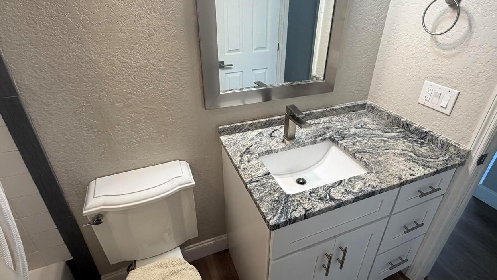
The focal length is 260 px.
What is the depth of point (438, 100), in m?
1.256
